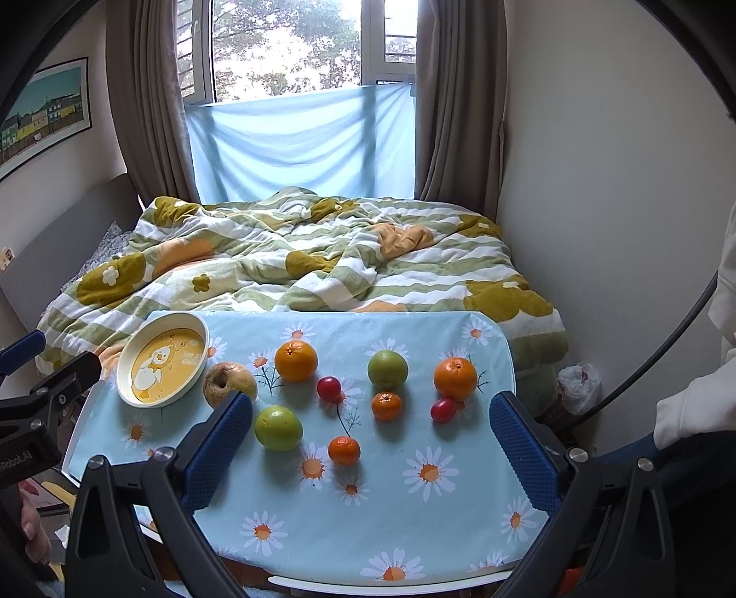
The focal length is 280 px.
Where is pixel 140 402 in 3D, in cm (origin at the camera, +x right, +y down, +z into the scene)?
(-35.2, 13.5, 31.5)

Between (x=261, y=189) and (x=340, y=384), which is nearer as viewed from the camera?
(x=340, y=384)

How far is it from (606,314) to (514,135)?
886 mm

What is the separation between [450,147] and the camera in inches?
45.66

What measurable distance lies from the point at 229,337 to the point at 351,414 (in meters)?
0.247

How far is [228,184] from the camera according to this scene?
142.4 centimetres

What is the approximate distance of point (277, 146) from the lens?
130.0cm

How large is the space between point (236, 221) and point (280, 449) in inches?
37.30

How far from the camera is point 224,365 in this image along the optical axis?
1.041ft

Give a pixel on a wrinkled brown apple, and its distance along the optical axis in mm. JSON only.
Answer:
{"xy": [228, 383], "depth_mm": 303}

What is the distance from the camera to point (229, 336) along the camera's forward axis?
0.433 meters

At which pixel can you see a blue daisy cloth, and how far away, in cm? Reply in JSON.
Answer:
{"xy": [414, 506], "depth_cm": 25.1}

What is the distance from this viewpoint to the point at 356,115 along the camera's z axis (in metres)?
1.211

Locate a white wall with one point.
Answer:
[598,184]

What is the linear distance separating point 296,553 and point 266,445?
0.422 ft

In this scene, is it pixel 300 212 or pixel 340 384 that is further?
pixel 300 212

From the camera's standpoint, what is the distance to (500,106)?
0.941 m

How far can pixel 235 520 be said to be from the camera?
228 mm

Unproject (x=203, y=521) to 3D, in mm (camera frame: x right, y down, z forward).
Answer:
(-192, 240, 219)

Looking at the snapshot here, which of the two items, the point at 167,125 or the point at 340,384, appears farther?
the point at 167,125
